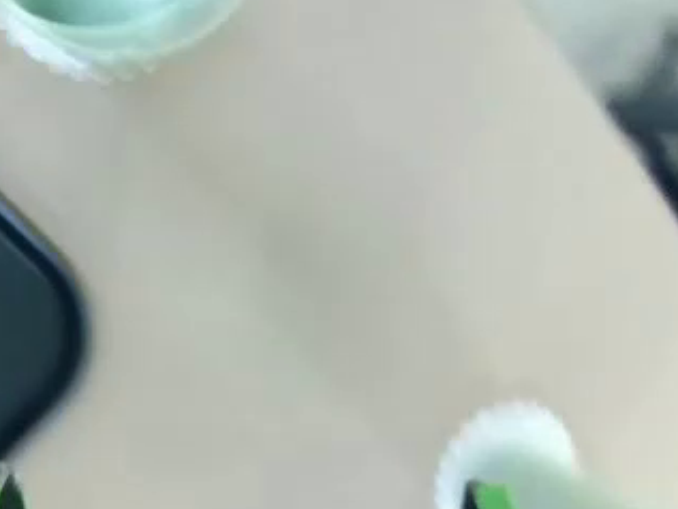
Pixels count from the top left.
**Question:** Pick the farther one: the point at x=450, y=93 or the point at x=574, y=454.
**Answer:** the point at x=574, y=454

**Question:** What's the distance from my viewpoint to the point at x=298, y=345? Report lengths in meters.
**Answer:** 0.417 meters

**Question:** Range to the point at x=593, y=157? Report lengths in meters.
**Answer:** 0.457 meters

